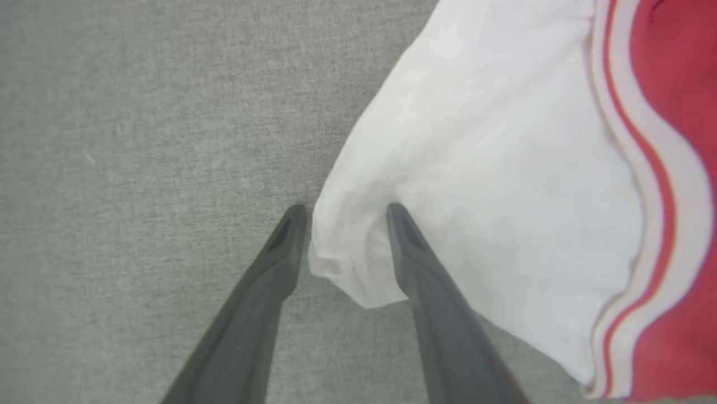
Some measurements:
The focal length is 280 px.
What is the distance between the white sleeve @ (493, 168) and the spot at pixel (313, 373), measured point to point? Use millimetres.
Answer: about 107 mm
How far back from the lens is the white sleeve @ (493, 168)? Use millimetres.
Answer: about 102 mm
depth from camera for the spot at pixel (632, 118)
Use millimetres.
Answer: about 95 mm
